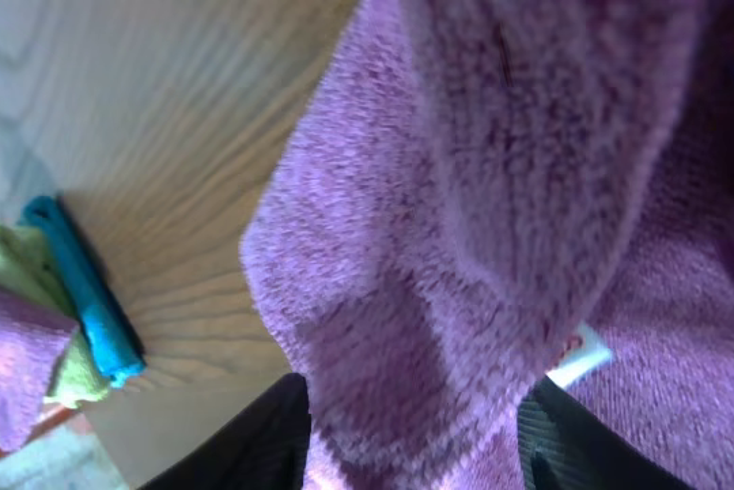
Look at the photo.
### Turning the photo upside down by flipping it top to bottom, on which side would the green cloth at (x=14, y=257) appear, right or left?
left

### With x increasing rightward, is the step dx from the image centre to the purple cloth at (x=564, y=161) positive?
yes

